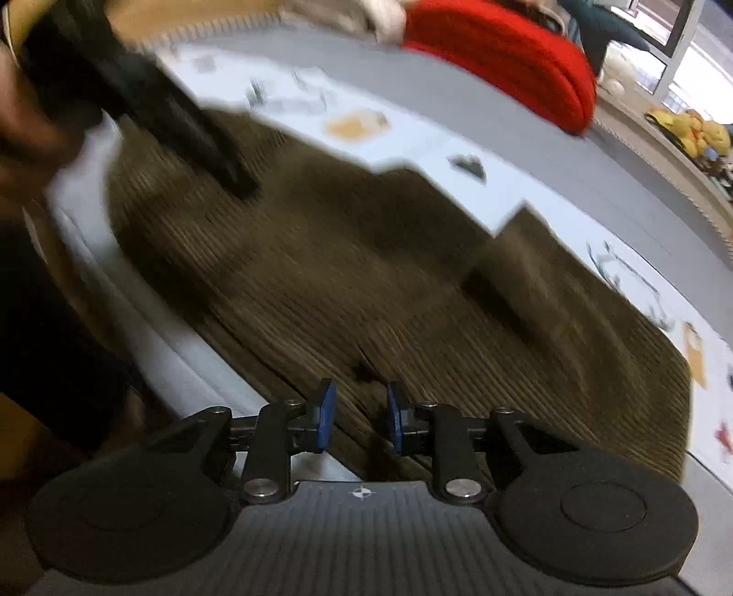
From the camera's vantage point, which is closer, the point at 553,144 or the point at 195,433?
the point at 195,433

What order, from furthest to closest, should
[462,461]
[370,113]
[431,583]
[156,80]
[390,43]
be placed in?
[390,43] > [370,113] > [156,80] > [462,461] > [431,583]

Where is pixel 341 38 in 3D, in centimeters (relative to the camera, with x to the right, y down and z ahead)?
(-7.3, -86.6, 86.7)

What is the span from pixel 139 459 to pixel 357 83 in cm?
75.1

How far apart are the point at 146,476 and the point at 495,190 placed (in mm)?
510

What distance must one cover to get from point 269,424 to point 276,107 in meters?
0.557

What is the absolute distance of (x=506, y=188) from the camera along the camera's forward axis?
470 millimetres

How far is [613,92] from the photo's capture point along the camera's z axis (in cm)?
93.1

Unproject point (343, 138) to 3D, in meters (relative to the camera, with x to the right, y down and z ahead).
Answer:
(-0.030, -0.245, 0.460)

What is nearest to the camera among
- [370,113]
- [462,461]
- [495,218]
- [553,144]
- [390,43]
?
[462,461]

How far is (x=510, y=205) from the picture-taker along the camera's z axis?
44.3cm

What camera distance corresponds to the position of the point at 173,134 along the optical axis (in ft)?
0.396

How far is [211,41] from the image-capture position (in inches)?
28.86

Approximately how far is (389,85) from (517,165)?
0.341 metres

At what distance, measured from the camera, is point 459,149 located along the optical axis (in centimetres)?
51.1

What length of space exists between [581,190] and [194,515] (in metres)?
0.720

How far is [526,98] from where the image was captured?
75.3 cm

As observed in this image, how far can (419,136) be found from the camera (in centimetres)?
50.9

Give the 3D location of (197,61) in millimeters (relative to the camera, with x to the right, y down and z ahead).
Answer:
(-410, -604, 616)

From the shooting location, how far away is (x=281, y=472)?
0.063 m

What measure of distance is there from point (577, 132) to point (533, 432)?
3.271 ft

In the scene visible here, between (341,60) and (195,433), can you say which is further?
(341,60)
